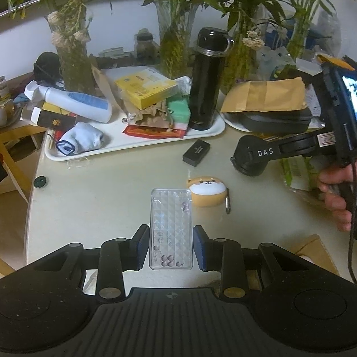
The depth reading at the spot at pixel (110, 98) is 0.45 meters.
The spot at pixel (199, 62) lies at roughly 0.37 meters from the camera.
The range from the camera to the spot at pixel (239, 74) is 0.57 meters.
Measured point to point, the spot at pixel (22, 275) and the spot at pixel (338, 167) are 0.25 meters apart.
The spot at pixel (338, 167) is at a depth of 0.17 meters.
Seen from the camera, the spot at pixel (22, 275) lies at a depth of 0.06 meters.
